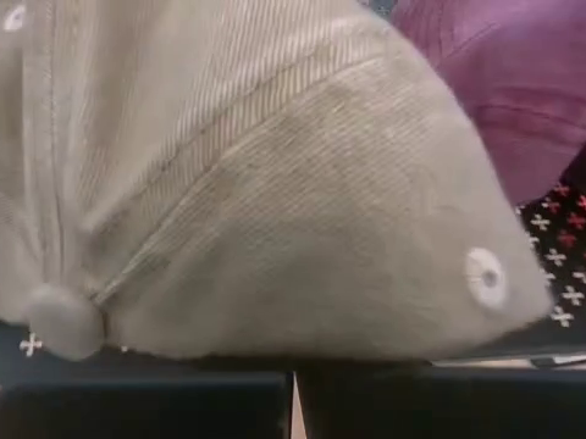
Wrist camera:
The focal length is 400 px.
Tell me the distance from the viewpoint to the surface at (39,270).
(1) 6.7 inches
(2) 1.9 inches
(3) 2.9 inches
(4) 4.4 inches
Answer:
(3)
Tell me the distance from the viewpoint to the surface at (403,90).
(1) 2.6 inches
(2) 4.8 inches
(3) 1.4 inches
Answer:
(1)
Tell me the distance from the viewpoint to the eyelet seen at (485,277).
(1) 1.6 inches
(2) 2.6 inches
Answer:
(2)
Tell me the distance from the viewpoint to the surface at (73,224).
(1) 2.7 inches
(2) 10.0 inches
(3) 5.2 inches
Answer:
(1)
